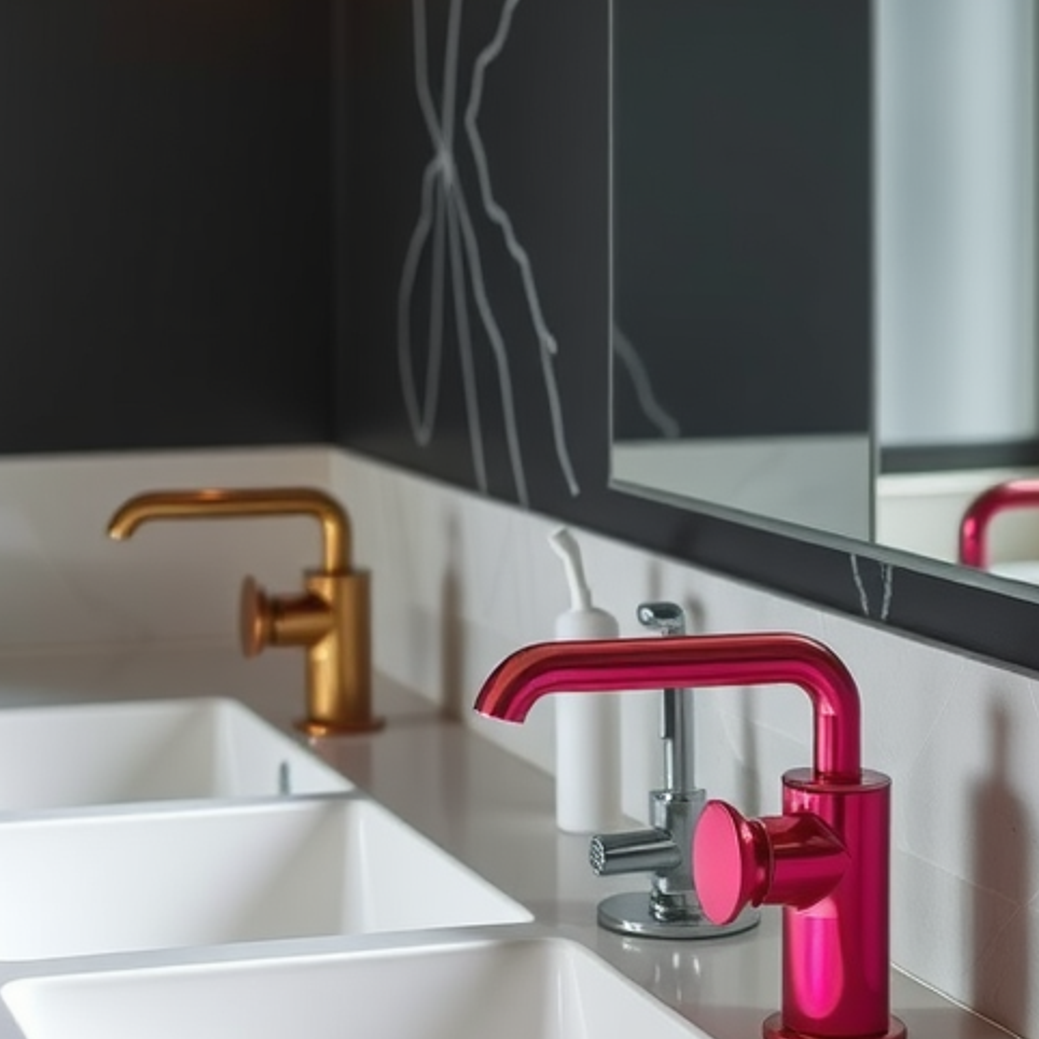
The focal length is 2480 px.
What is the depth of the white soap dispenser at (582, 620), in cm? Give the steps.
Endpoints: (575, 537), (580, 835)
Physical size ≈ 21.1 cm
Size in pixels = √((580 − 575)² + (835 − 537)²) = 298 px
Distance from the camera = focal length × physical size ÷ size in pixels = 2480 × 21.1 ÷ 298 = 175.6 cm
